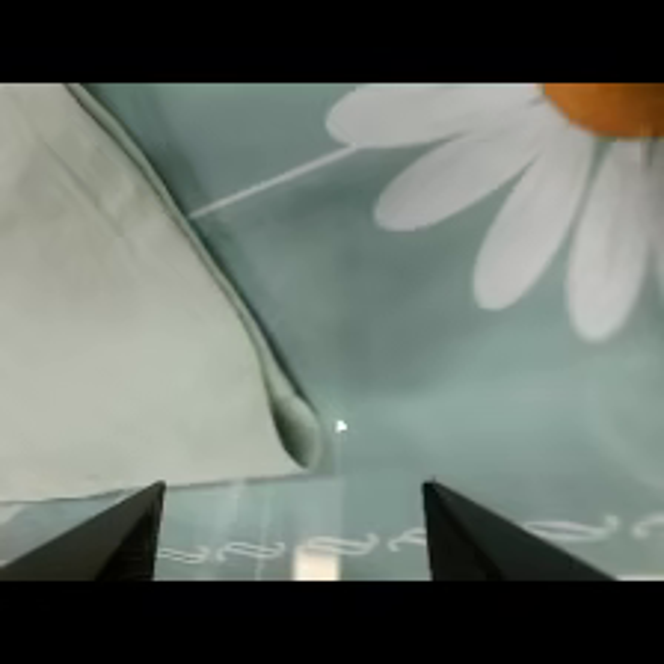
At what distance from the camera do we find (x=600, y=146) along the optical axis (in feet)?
0.464

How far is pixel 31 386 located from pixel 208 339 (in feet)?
0.269

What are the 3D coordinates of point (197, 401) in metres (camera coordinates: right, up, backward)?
(-0.031, -0.011, -0.229)

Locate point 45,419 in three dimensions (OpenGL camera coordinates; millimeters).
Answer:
(-93, -19, -260)

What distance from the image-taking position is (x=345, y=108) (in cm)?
14.9

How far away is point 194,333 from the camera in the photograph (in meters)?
0.209

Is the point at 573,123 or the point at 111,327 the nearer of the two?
the point at 573,123

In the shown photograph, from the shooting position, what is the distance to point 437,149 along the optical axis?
0.151 meters

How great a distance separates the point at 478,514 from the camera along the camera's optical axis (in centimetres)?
16.9

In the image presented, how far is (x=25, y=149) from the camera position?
183 millimetres

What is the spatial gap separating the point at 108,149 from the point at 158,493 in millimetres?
93

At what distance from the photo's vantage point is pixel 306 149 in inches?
6.24

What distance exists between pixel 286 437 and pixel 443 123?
115mm

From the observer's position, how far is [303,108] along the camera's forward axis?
15.2 centimetres

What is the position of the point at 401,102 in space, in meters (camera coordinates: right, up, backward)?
(0.024, 0.057, -0.145)

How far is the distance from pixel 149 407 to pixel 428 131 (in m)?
0.136

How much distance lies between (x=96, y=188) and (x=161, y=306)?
0.127 ft

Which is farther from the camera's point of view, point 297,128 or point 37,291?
point 37,291

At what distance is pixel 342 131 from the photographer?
15.3cm

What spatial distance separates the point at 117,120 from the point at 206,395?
0.092 metres
